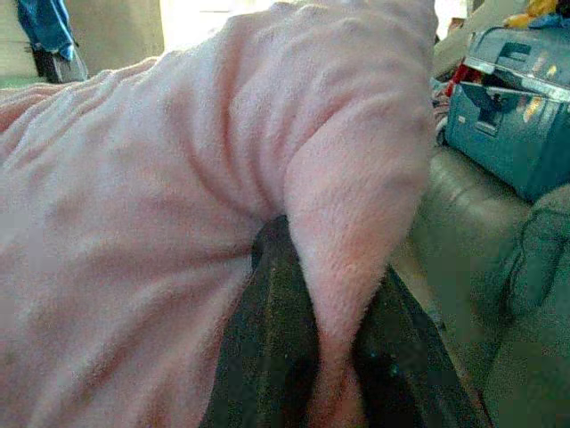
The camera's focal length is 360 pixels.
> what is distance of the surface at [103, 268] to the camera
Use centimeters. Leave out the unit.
9.3
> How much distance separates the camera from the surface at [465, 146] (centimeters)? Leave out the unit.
94.5
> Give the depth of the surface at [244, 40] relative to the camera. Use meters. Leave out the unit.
0.111
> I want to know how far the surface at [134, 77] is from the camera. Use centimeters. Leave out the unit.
12.4
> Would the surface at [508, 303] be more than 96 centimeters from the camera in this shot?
no
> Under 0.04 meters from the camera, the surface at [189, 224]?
no
